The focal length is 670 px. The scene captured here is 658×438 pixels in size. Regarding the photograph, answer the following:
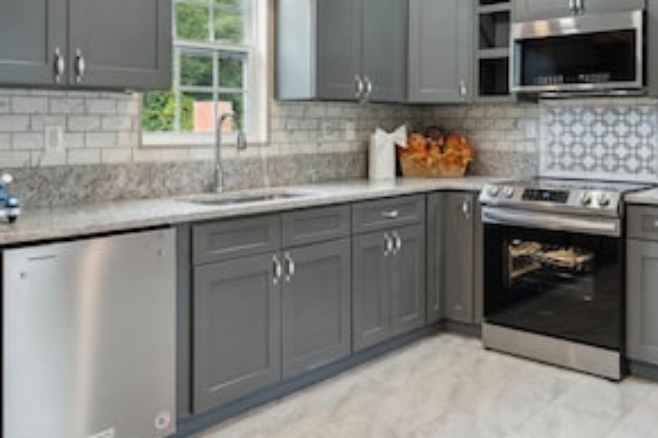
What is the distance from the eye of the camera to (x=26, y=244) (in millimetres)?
2314

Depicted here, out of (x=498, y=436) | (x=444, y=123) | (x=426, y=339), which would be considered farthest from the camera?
(x=444, y=123)

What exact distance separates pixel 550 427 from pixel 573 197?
1.14 meters

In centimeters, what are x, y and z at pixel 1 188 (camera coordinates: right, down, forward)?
(-116, -12, 247)

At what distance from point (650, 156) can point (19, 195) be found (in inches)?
131

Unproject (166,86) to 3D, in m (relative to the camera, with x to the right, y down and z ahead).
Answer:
(-0.72, -0.60, 3.01)

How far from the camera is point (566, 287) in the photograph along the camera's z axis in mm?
3504

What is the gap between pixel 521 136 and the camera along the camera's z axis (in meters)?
4.40

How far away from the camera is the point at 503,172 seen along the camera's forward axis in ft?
14.9

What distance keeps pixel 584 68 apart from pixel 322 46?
4.85 feet

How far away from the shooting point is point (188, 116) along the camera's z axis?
3.56 metres

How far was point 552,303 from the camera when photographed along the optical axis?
3571 mm

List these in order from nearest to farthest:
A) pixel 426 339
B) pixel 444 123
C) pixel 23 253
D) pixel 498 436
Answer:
pixel 23 253 < pixel 498 436 < pixel 426 339 < pixel 444 123

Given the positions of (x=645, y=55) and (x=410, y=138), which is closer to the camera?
(x=645, y=55)

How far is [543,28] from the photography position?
3.74 meters

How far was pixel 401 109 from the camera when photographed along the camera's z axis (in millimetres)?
4757

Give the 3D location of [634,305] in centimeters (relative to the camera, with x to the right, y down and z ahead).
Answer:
(153, 43, 336)

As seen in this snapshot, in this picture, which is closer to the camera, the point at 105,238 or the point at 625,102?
the point at 105,238

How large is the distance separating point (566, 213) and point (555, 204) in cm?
7

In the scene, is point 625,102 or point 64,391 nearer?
point 64,391

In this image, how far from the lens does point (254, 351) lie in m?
3.07

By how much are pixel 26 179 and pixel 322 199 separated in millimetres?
1283

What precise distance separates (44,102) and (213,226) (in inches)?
36.1
